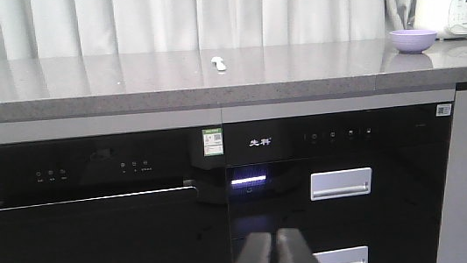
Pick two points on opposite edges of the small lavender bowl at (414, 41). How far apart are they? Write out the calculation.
True span ≈ 11.4 cm
Edge pixels: (392, 41), (434, 41)
Apparent span = 434 − 392 = 42 px
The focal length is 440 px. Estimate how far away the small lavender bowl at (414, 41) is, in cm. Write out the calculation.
Distance = focal length × true span ÷ apparent span = 440 × 11.4 ÷ 42 = 119.4 cm
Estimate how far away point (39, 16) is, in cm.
143.2
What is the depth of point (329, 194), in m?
1.137
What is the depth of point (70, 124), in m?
0.940
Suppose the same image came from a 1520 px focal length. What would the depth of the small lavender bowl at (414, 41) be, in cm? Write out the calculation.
Distance = focal length × true span ÷ apparent span = 1520 × 11.4 ÷ 42 = 412.6 cm
